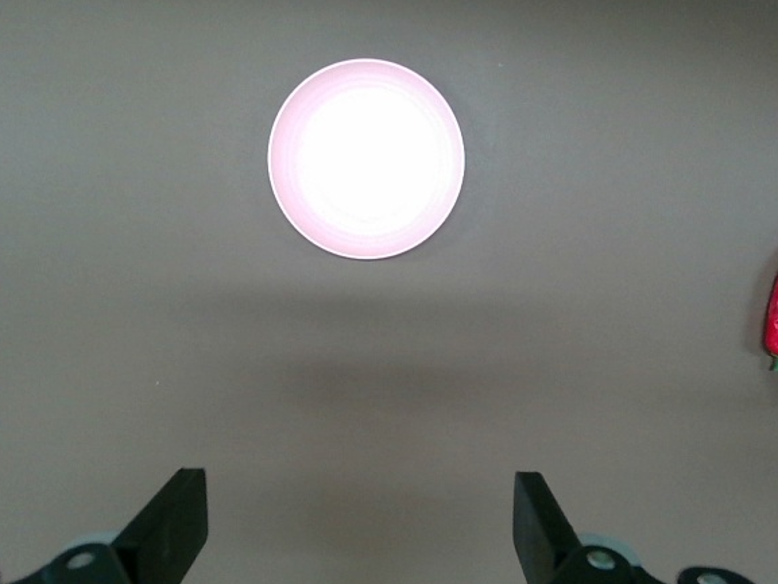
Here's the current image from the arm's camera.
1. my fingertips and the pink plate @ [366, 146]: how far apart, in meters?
0.426 metres
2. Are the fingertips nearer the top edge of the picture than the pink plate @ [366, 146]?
no
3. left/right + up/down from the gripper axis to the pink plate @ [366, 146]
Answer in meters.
0.020 metres to the left; 0.170 metres up
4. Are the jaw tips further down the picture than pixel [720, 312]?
yes
